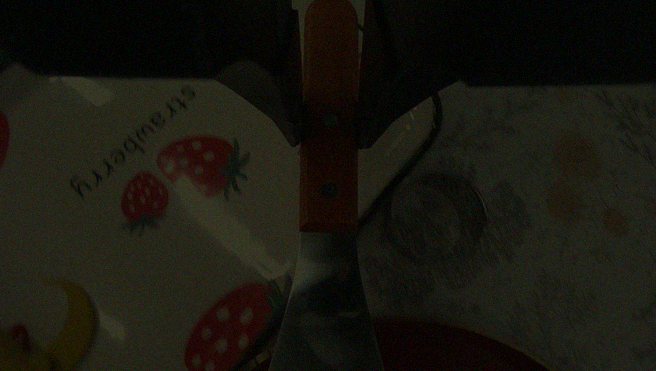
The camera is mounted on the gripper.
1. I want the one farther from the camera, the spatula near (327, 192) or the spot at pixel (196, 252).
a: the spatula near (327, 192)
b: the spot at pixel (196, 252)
b
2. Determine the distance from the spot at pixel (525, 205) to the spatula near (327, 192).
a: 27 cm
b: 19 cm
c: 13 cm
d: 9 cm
b
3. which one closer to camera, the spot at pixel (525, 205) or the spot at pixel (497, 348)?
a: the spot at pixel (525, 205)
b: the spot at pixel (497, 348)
b
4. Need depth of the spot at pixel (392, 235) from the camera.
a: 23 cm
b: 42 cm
a
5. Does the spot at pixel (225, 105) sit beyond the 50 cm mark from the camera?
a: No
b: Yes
a
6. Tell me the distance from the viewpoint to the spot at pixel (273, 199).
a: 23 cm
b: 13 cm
a
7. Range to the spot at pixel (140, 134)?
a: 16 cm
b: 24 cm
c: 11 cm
b
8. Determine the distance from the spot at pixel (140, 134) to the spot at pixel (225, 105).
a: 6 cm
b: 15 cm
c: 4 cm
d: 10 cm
a
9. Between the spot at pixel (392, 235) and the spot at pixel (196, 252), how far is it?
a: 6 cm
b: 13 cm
b
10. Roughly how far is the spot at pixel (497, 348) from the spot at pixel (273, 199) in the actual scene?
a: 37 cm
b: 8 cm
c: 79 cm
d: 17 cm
d
